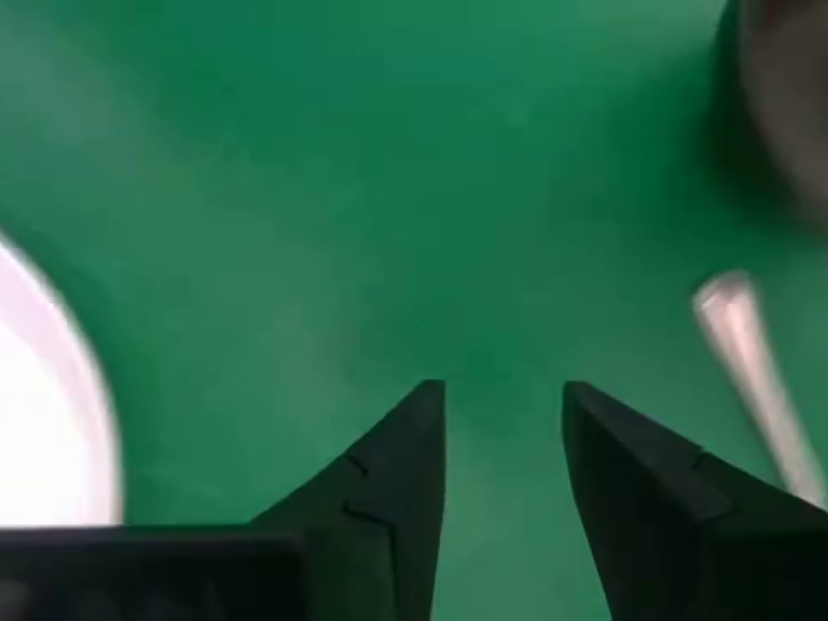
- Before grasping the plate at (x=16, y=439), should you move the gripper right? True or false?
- false
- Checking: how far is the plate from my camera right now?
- approx. 8.8 in
